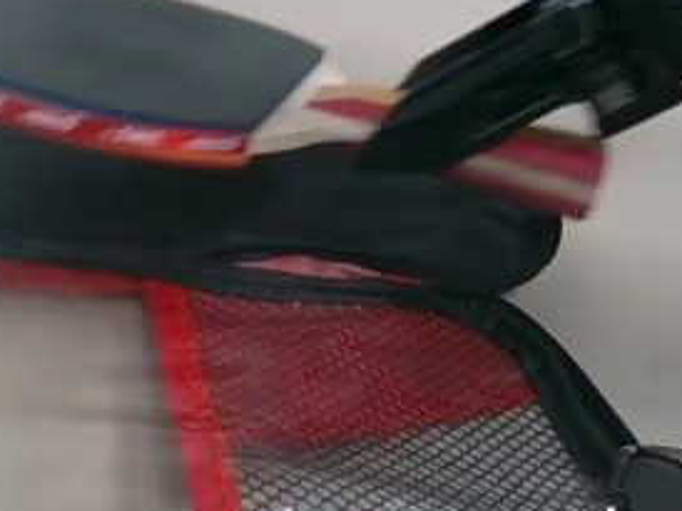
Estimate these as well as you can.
Given the spot at (640,98) and the spot at (280,205), the farther one from the lens is the spot at (280,205).
The spot at (489,452) lies at roughly ten inches from the camera.
The 3D distance between the spot at (123,417) and the spot at (553,317) comes to five inches.
